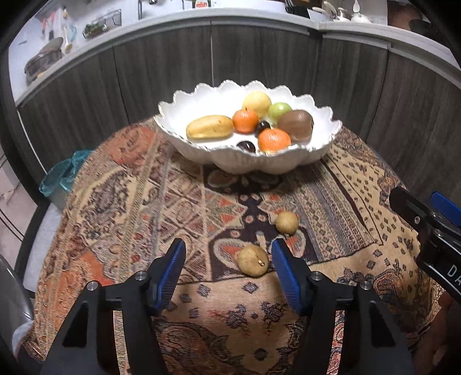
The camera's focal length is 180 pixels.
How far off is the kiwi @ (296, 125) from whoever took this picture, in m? 0.239
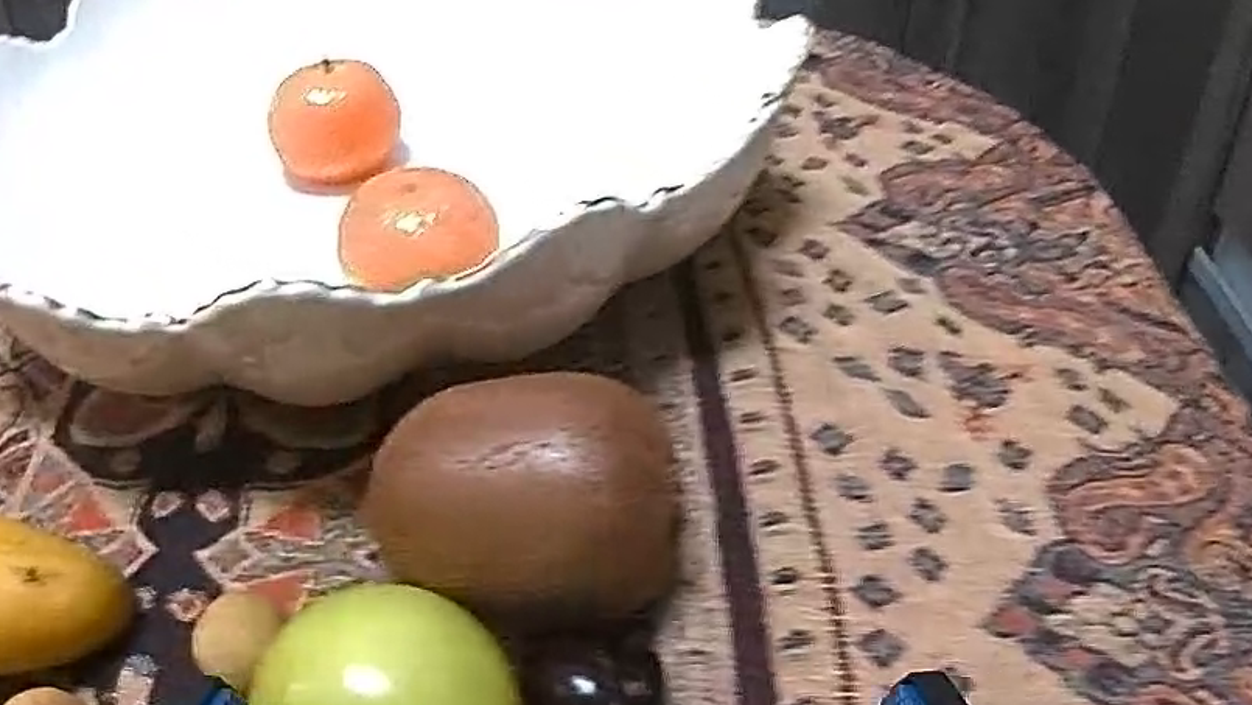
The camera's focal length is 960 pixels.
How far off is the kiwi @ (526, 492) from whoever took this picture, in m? 0.171
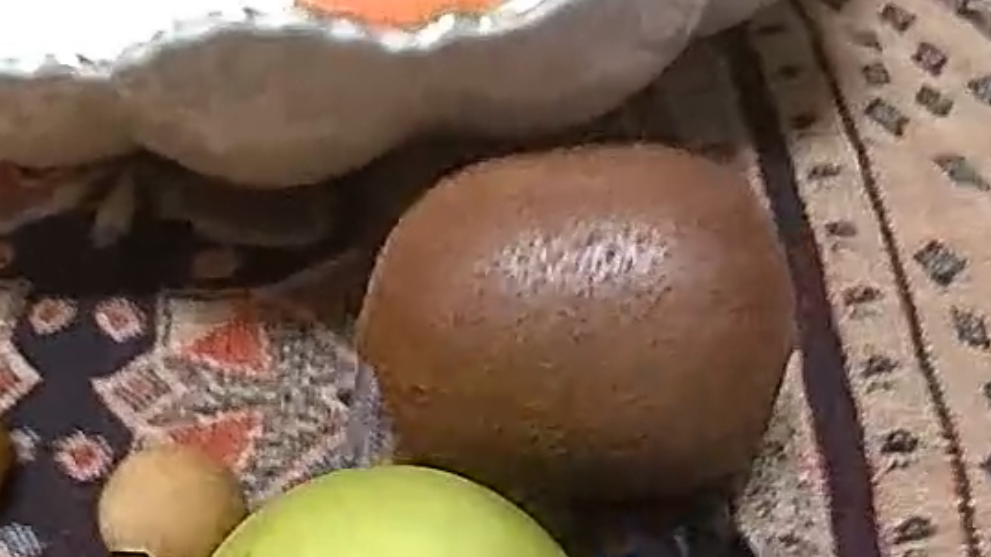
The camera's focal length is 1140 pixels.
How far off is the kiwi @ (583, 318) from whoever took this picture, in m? 0.142
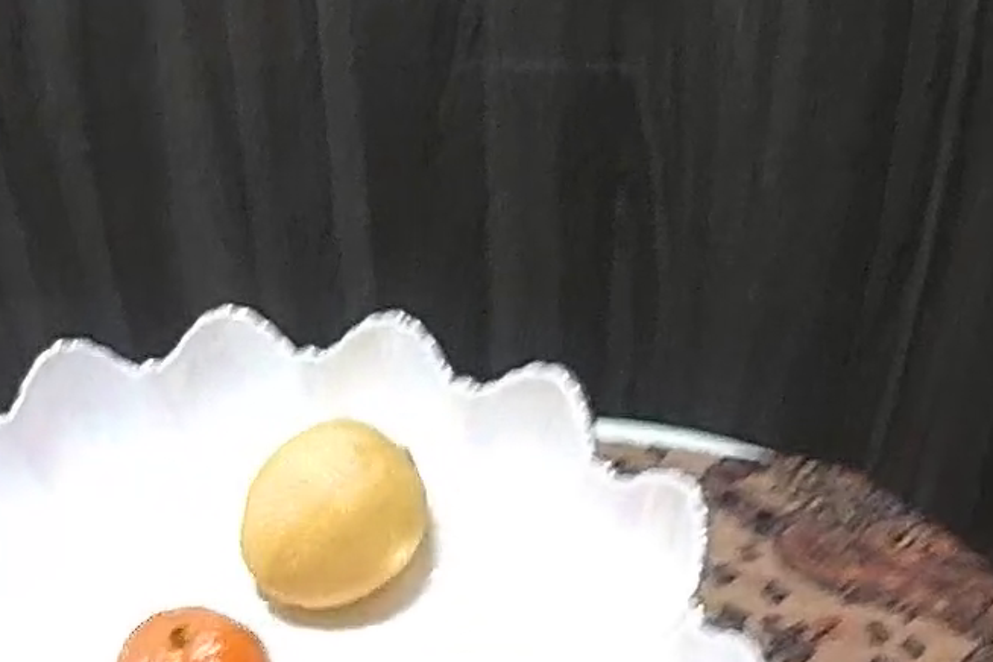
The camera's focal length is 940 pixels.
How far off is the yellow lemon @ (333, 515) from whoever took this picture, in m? 0.269
